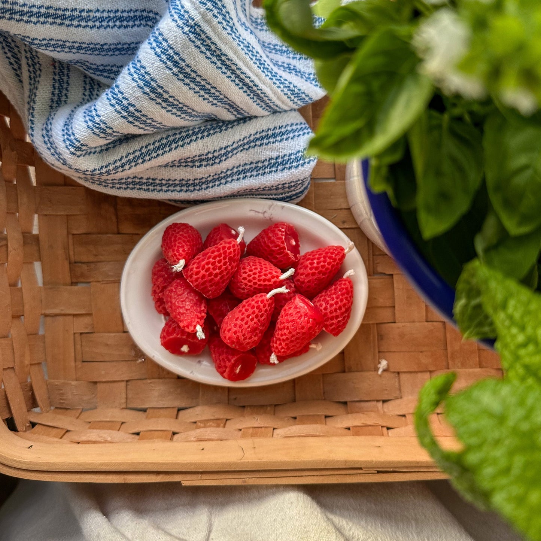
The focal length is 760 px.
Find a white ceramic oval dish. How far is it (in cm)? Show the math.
Location: (252, 224)
Edges: (122, 304), (364, 267)
Apparent span = √((364 − 122)² + (304 − 267)²) = 245 px
Physical span ≈ 13.2 cm
Depth = focal length × physical span ÷ apparent span = 760 × 13.2 ÷ 245 = 40.9 cm
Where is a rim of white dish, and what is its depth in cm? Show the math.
Location: (248, 381)
Edges: (120, 288), (367, 301)
Apparent span = √((367 − 120)² + (301 − 288)²) = 247 px
Physical span ≈ 13.3 cm
Depth = focal length × physical span ÷ apparent span = 760 × 13.3 ÷ 247 = 40.9 cm
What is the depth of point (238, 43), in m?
0.332
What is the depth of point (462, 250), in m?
0.231
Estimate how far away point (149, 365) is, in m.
0.428
